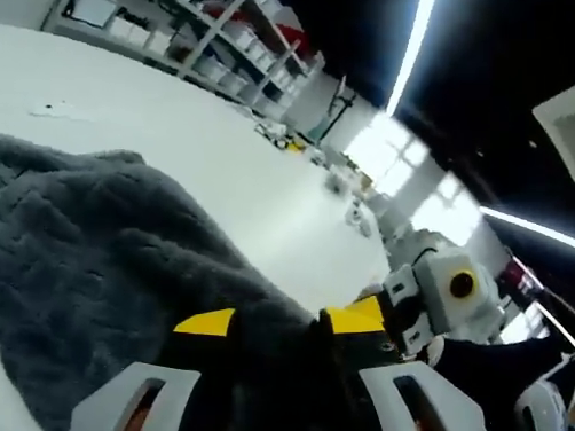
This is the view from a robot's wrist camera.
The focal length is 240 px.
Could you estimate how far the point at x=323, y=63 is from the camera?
Maybe 506cm.

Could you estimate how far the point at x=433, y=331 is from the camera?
Maybe 18cm.

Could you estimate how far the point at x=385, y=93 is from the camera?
Maybe 470cm.

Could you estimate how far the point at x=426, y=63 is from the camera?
Maybe 279cm.

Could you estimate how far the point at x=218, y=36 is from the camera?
Maybe 247cm.

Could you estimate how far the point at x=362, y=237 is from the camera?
Maybe 78cm.

